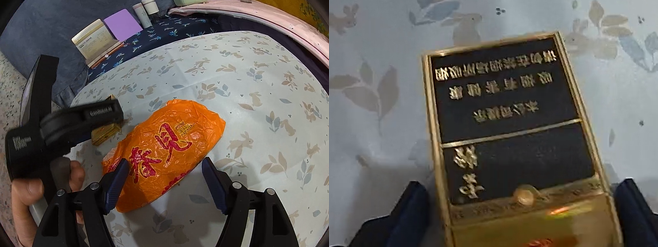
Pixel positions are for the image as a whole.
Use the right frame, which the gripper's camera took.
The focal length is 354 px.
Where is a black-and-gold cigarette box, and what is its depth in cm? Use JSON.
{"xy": [518, 161], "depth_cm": 11.4}
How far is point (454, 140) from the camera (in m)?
0.117
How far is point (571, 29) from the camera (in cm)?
15.5
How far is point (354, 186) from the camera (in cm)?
11.9
